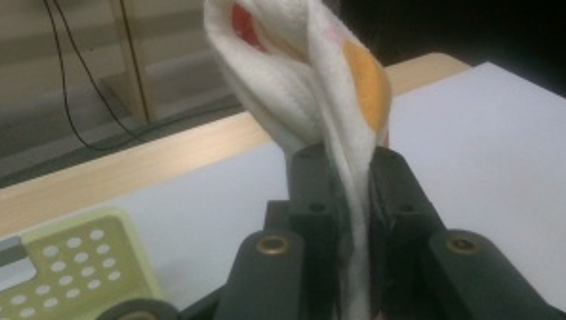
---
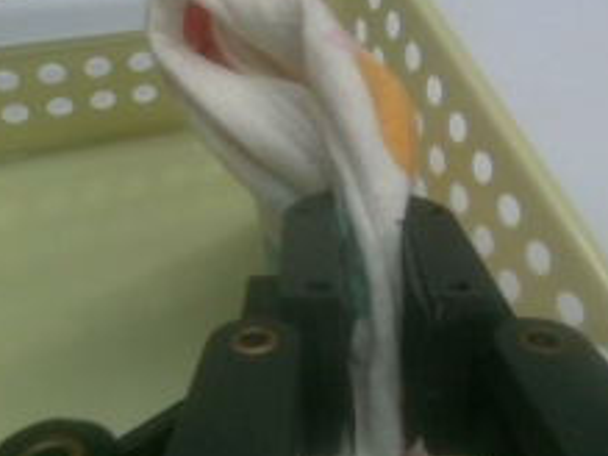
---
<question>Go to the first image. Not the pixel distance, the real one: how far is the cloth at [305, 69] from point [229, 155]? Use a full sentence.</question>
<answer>The direct distance between the cloth at [305, 69] and point [229, 155] works out to 401 millimetres.</answer>
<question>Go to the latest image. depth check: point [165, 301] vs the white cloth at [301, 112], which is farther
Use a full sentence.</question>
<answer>Between point [165, 301] and the white cloth at [301, 112], the more distant from the lens is point [165, 301].</answer>
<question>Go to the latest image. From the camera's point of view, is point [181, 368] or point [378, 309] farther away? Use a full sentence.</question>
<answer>Depth comparison of point [378, 309] and point [181, 368]: the farther is point [181, 368].</answer>
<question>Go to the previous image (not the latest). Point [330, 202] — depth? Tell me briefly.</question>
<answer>Point [330, 202] has a depth from the camera of 81 millimetres.</answer>
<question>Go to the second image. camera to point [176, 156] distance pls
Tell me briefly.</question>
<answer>The distance between the lens and point [176, 156] is 234 millimetres.</answer>
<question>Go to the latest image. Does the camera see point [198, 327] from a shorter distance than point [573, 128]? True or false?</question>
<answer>True</answer>
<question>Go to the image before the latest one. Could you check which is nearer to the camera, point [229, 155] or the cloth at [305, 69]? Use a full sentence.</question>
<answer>Between point [229, 155] and the cloth at [305, 69], the one that comes first in depth is the cloth at [305, 69].</answer>
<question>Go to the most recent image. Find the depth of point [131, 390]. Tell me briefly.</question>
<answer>Looking through the camera, point [131, 390] is about 189 millimetres away.</answer>
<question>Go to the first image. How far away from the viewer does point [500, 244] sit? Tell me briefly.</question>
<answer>Point [500, 244] is at a depth of 384 millimetres.</answer>
